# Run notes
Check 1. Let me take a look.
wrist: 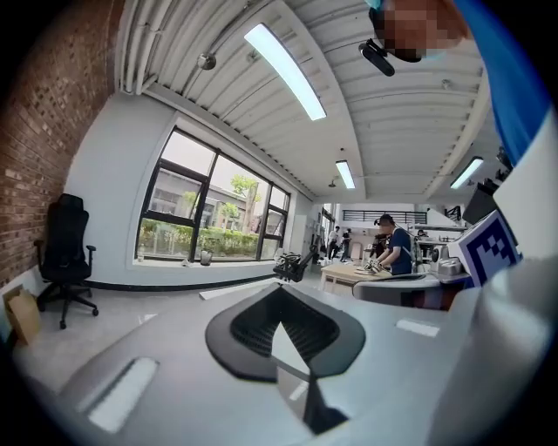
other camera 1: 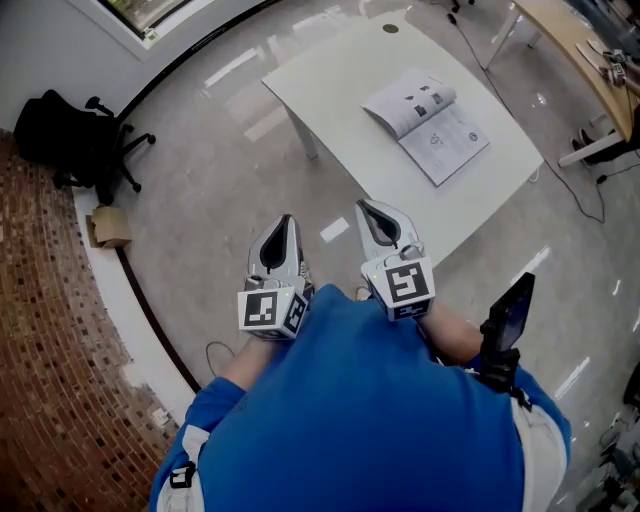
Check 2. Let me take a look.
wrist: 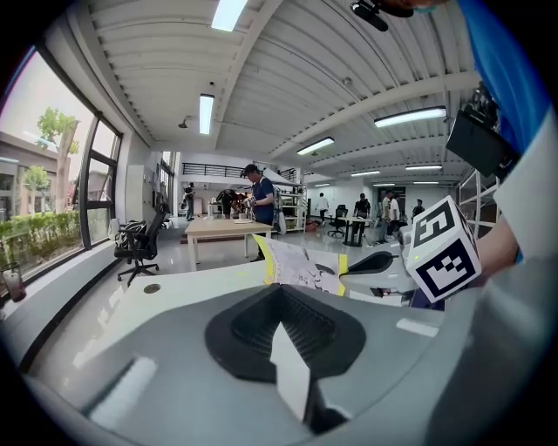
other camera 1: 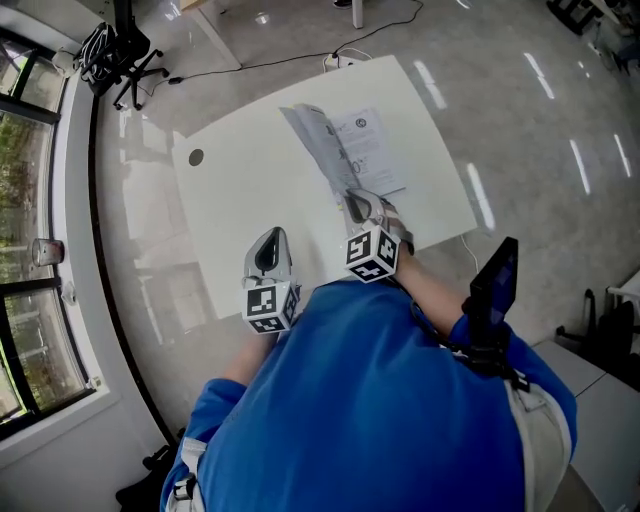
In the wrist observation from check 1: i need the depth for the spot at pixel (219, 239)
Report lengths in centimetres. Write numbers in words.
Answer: two hundred forty-seven centimetres
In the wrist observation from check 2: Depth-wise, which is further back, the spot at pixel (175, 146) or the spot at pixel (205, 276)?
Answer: the spot at pixel (175, 146)
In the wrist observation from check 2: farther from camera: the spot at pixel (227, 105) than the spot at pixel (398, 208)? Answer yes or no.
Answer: no
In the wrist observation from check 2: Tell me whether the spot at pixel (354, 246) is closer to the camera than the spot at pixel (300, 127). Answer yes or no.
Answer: no
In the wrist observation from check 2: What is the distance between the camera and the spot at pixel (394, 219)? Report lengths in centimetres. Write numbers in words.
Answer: three hundred fifty-five centimetres
